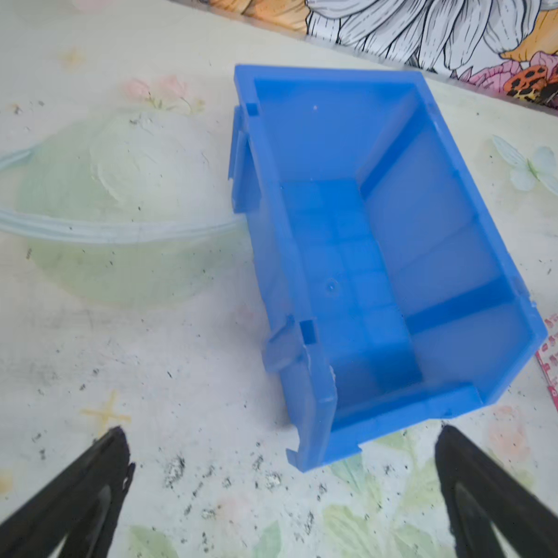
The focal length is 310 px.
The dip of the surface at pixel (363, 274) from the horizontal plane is 2 deg.
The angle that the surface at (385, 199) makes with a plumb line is 2 deg.
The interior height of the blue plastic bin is 11 cm.
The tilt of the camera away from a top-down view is 24 deg.
